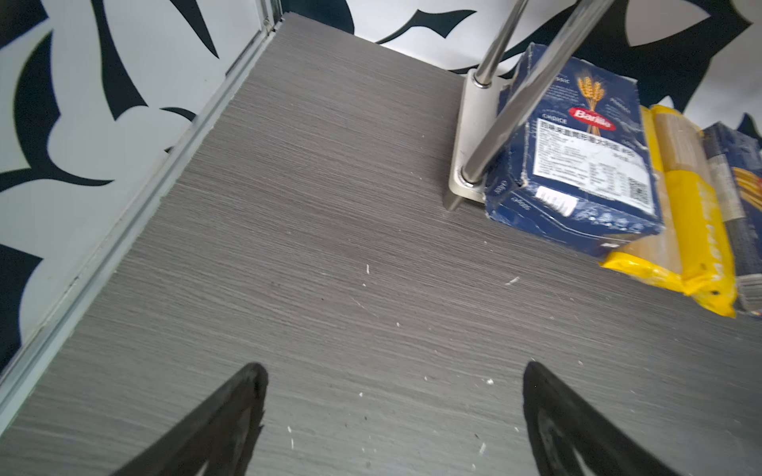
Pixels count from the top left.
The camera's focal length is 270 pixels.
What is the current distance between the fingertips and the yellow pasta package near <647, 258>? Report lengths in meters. 0.317
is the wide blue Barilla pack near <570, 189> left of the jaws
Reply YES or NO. NO
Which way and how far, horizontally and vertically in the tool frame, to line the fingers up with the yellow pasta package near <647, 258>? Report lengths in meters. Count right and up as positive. (0.263, -0.060)
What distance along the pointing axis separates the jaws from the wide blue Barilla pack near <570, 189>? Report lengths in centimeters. 16.4
